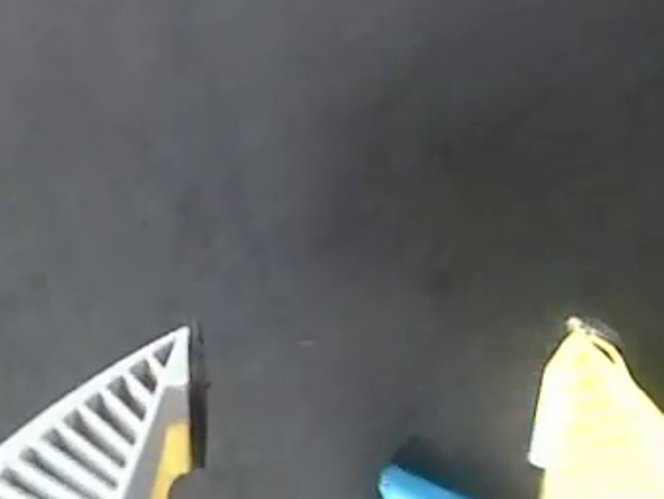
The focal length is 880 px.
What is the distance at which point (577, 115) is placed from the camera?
5.30 inches

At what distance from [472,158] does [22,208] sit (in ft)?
0.26

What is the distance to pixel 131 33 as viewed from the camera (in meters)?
0.15

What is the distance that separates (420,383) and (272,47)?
59 millimetres

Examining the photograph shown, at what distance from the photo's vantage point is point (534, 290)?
13.8cm

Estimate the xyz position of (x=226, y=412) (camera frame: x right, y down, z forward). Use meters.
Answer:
(-0.018, 0.028, 0.150)

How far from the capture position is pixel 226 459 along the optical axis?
0.15 meters

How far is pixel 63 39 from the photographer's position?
0.497 ft

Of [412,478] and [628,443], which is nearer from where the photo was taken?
[628,443]

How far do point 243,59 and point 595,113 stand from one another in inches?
2.18

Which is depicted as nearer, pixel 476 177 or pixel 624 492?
pixel 624 492

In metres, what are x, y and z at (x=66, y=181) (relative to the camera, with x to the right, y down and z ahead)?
(-0.047, -0.012, 0.154)

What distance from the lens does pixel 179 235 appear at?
0.15 metres

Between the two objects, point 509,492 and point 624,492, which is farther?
point 509,492

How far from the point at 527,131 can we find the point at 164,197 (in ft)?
0.20

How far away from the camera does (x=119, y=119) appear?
151 millimetres

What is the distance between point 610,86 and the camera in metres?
0.13

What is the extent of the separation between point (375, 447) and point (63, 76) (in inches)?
3.28

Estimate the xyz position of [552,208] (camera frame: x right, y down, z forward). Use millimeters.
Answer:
(33, -6, 136)

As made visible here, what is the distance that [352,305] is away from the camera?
144mm

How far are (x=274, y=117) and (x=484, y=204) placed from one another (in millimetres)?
36
